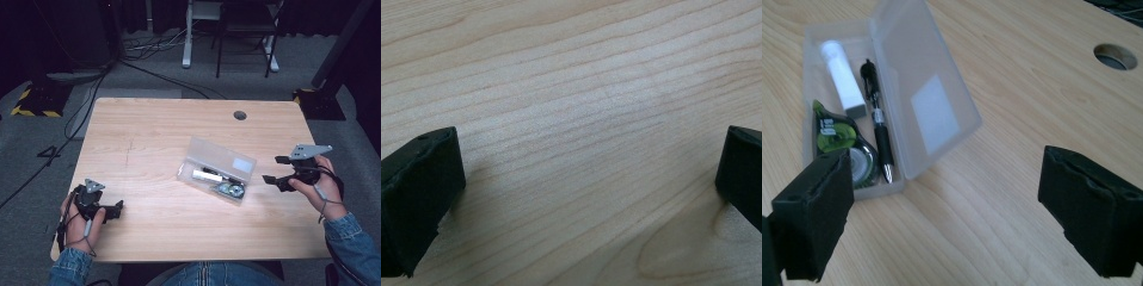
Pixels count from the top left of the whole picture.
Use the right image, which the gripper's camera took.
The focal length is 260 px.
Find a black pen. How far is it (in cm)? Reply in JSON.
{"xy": [876, 122], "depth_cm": 22.6}
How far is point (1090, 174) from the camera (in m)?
0.073
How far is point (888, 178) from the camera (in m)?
0.206
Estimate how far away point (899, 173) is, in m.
0.210
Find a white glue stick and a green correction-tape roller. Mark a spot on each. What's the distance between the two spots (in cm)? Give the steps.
White glue stick: at (841, 75), depth ≈ 24.1 cm
Green correction-tape roller: at (840, 140), depth ≈ 21.1 cm
Difference across the image ≈ 6.1 cm
Depth difference = 24.1 - 21.1 = 3.0 cm
Distance = √(difference across the image² + depth difference²) = √(6.1² + 3.0²) = 6.8 cm
